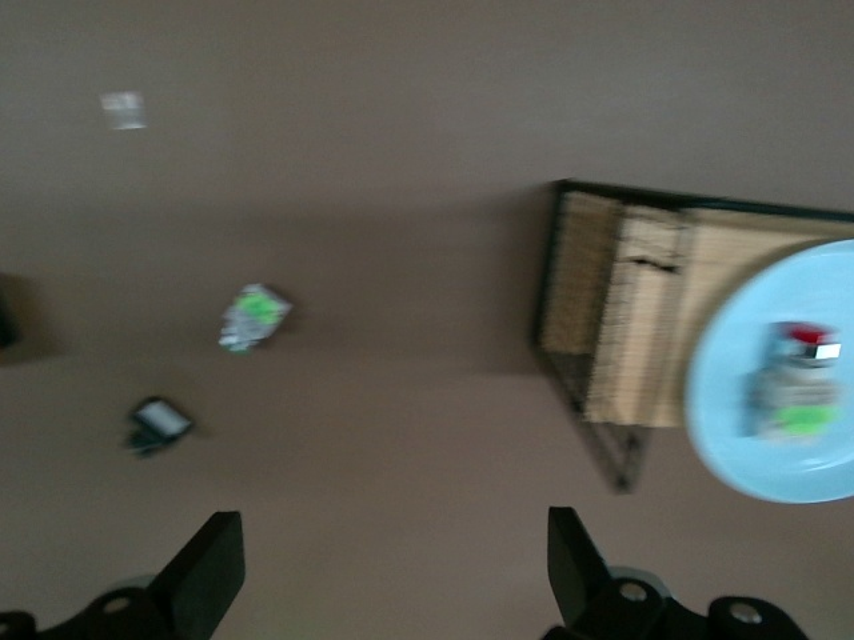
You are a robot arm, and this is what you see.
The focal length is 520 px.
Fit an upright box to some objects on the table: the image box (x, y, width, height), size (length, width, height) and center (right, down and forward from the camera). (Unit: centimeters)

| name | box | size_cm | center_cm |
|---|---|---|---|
| silver green packet | [219, 284, 75, 69] | [7.3, 4.7, 2.6] | [-16.7, -0.1, 48.8] |
| small black device | [127, 396, 66, 61] | [6.0, 4.9, 3.0] | [-27.7, 11.2, 52.1] |

